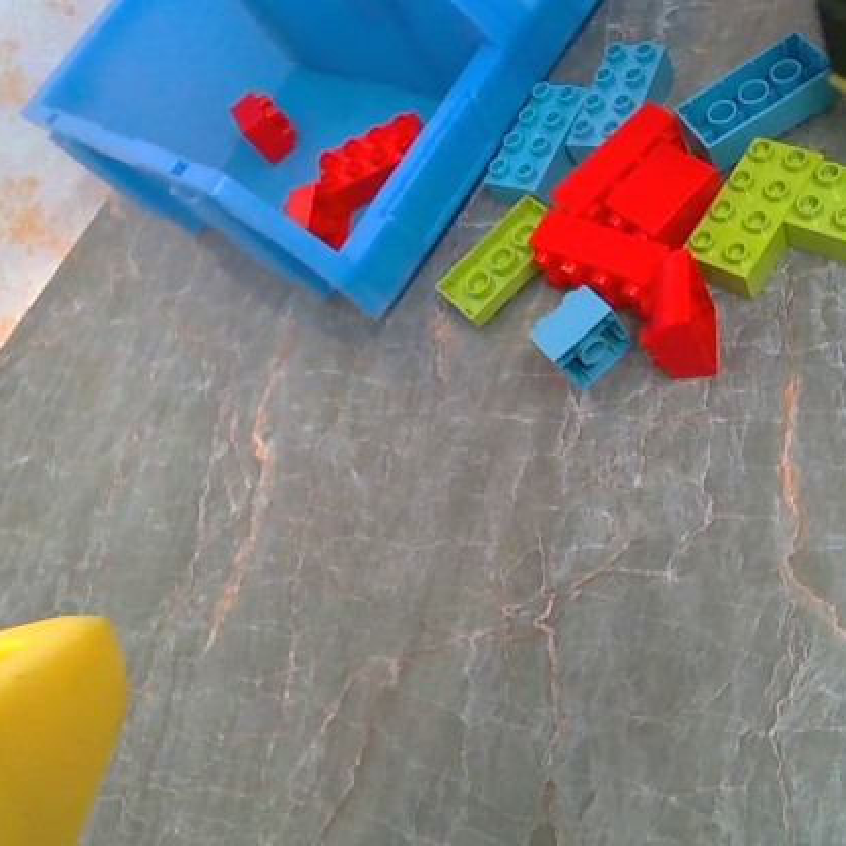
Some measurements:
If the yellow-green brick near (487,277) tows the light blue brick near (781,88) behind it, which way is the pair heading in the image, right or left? left
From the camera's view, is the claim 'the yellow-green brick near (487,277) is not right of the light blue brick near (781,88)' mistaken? no
